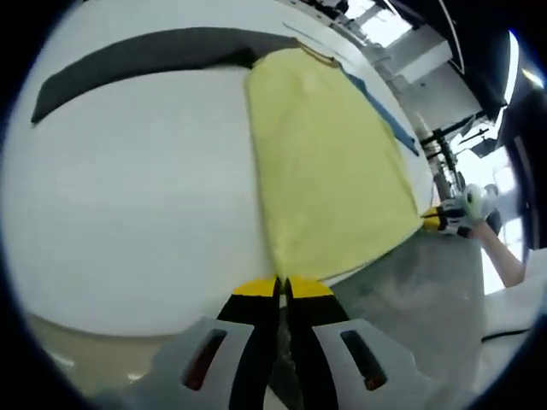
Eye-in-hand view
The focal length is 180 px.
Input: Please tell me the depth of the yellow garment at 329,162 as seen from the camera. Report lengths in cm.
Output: ~18.9cm
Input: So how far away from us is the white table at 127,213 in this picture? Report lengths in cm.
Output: ~8.2cm
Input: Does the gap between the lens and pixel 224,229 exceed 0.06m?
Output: Yep
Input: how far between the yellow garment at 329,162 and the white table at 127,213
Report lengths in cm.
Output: ~18.9cm
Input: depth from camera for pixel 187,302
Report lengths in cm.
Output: ~8.6cm
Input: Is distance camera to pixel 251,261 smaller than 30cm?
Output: Yep
